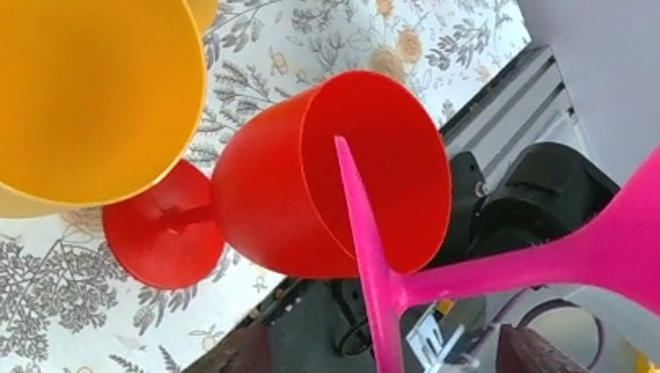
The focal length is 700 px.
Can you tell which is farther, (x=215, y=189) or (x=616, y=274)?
(x=215, y=189)

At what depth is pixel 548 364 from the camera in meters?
0.111

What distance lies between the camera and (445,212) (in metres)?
0.301

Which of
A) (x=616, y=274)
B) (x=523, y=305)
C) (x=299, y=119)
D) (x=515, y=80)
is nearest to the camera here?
(x=616, y=274)

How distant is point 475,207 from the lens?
19.05 inches

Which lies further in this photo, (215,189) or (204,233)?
(204,233)

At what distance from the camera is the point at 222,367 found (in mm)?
115

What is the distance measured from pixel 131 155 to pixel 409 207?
127 mm

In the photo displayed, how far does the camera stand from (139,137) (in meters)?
0.236

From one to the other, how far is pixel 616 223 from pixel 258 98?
33.2 cm

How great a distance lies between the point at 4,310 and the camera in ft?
1.093

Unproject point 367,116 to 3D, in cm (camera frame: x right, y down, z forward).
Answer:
(1.7, -2.9, 30.3)

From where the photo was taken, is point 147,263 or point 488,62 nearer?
point 147,263

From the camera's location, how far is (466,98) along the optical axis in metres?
0.620

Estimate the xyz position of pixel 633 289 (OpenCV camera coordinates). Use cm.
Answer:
(6.8, 2.3, 15.1)

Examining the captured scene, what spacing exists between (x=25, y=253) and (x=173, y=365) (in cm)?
9.7

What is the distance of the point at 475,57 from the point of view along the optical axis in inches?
25.12

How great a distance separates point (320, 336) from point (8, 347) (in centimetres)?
19.2

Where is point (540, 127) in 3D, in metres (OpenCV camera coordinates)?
(0.214, -0.059, 0.701)

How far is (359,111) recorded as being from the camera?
300mm

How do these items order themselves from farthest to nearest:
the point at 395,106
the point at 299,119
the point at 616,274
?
the point at 395,106 > the point at 299,119 > the point at 616,274

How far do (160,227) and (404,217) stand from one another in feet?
0.494

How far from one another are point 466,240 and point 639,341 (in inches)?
5.28
